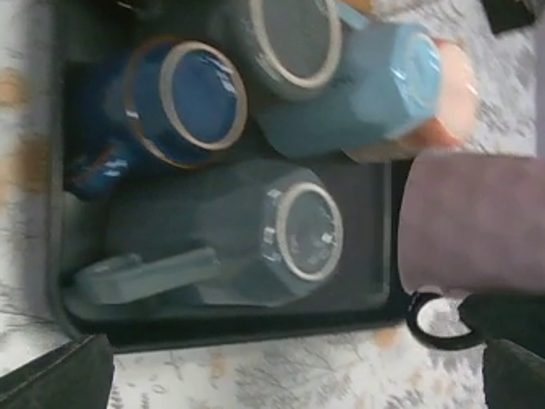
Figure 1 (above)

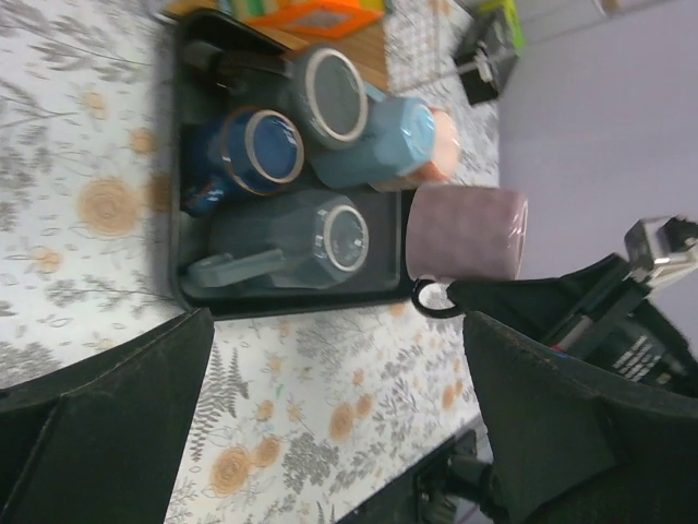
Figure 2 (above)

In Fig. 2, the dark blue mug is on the left.
